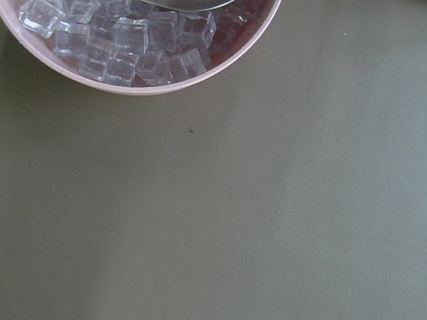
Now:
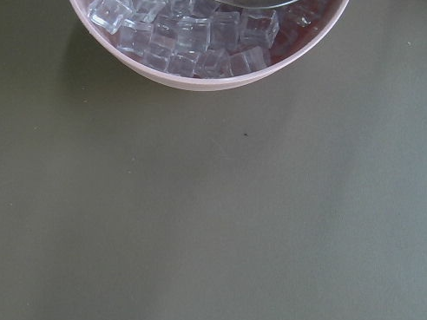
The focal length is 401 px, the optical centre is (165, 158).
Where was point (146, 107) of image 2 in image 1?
[90, 108]
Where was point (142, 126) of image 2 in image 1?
[87, 127]
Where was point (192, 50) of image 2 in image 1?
[131, 52]
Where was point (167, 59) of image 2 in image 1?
[105, 63]
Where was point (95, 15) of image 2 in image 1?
[26, 19]
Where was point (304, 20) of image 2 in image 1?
[241, 18]
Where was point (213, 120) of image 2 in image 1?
[159, 119]
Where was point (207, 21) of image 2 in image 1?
[144, 22]
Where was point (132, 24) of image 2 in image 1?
[67, 27]
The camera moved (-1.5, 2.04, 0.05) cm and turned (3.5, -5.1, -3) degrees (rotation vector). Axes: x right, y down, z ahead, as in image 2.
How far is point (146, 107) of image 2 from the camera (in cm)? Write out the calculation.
In image 1: (90, 108)
Lens distortion: small
Without the rotation = (90, 108) rotated by (-3.5, 5.1, 3) degrees = (129, 130)
Shift in y = 130 − 107 = 23 px
Pixels from centre = 130 − 158 = -28 px
Depth = (focal length × move down − pixels from centre × move ahead) ÷ shift = (401 × 2.04 − (-28) × 0.05) ÷ 23 = (818.04 − (-1.4)) ÷ 23 = 819.44 ÷ 23 = 35.6 cm
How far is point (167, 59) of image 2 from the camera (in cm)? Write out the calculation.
In image 1: (105, 63)
Lens distortion: small
Without the rotation = (105, 63) rotated by (-3.5, 5.1, 3) degrees = (146, 87)
Shift in y = 87 − 59 = 28 px
Pixels from centre = 87 − 158 = -71 px
Depth = (focal length × move down − pixels from centre × move ahead) ÷ shift = (401 × 2.04 − (-71) × 0.05) ÷ 28 = (818.04 − (-3.55)) ÷ 28 = 821.59 ÷ 28 = 29.3 cm
